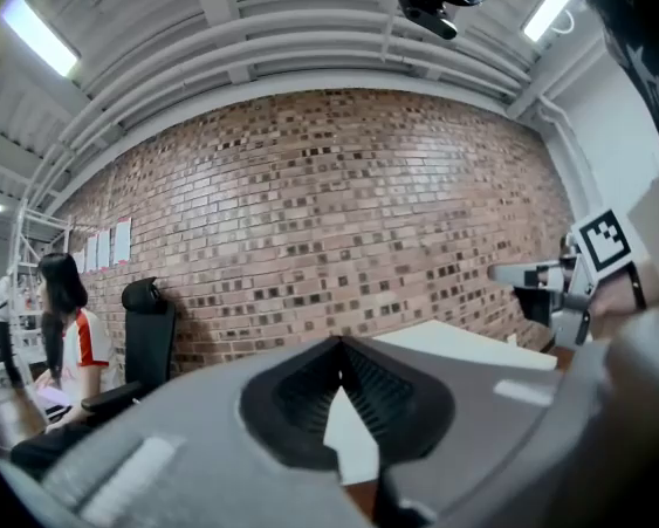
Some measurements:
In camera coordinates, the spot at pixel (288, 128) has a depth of 83 cm.
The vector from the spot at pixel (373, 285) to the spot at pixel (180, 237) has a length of 102 cm.
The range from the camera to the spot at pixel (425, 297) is 80 cm.
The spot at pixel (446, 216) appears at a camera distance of 83 cm.
